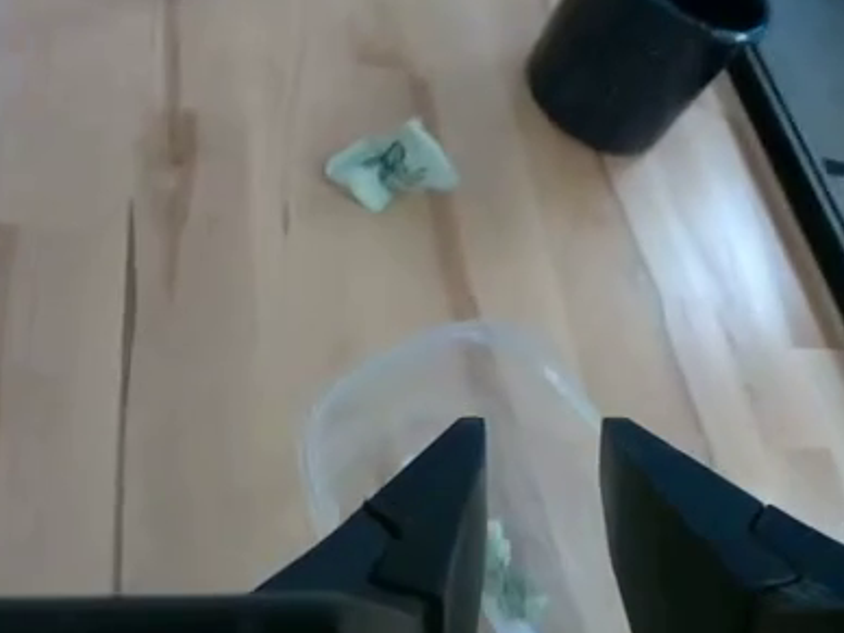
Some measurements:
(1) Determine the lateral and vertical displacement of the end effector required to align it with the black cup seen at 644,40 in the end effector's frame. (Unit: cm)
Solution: Right 5.9 cm, up 6.9 cm.
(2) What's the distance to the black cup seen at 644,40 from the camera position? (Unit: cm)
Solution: 32.6 cm.
